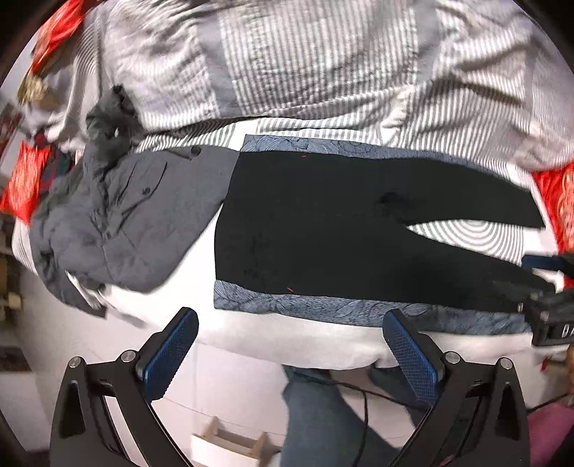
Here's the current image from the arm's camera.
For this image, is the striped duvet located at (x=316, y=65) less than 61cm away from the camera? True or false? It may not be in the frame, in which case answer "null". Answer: true
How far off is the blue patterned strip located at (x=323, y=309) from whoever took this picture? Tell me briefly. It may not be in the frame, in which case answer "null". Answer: The depth of the blue patterned strip located at (x=323, y=309) is 34.5cm.
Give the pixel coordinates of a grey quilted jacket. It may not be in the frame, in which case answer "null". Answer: (x=118, y=216)
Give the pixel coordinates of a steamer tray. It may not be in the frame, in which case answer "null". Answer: null
